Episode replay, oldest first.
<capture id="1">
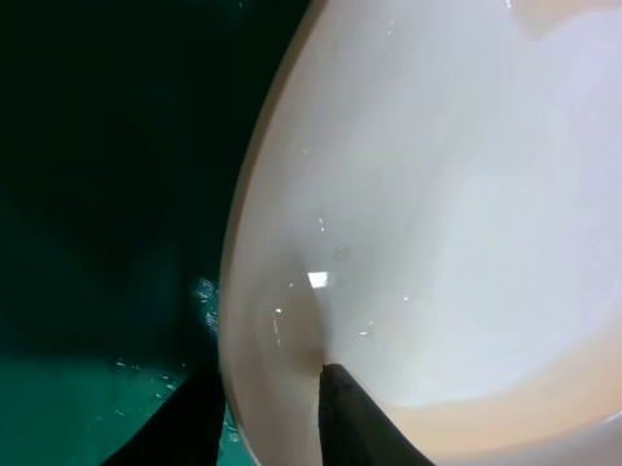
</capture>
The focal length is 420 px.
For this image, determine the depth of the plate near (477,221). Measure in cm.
~10 centimeters.
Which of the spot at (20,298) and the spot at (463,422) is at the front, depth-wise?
The spot at (20,298).
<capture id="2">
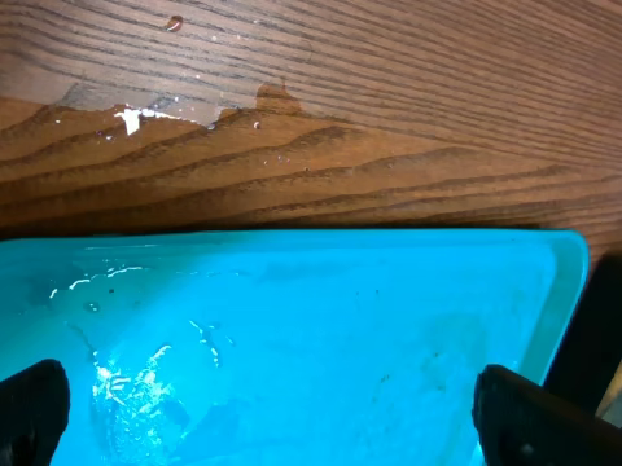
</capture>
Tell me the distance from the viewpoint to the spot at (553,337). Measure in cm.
~35 centimeters.
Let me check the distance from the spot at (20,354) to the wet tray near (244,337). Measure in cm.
~10 centimeters.
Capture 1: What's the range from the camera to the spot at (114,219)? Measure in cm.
~7 centimeters.
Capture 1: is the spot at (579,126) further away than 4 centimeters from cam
Yep.
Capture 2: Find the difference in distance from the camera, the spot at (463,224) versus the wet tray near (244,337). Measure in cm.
~6 centimeters.
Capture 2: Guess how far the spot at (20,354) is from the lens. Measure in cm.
~16 centimeters.
